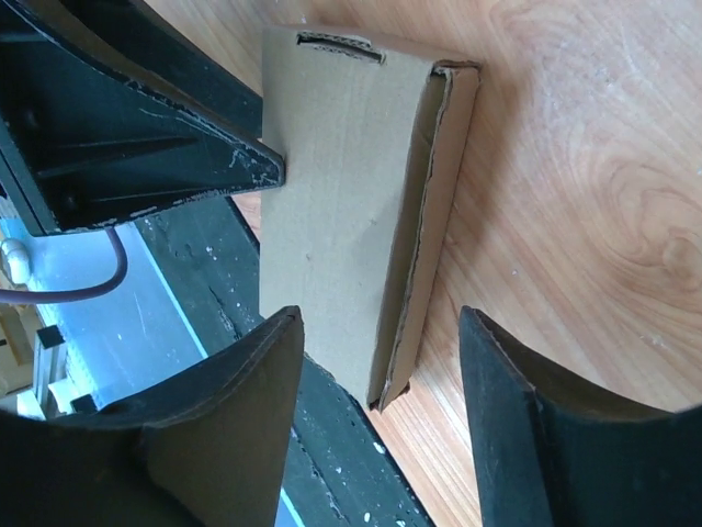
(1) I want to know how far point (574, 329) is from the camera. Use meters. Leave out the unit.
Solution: 0.150
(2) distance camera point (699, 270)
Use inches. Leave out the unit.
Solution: 4.7
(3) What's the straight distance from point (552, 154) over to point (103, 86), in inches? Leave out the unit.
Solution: 5.6
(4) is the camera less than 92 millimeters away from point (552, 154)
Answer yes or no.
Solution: no
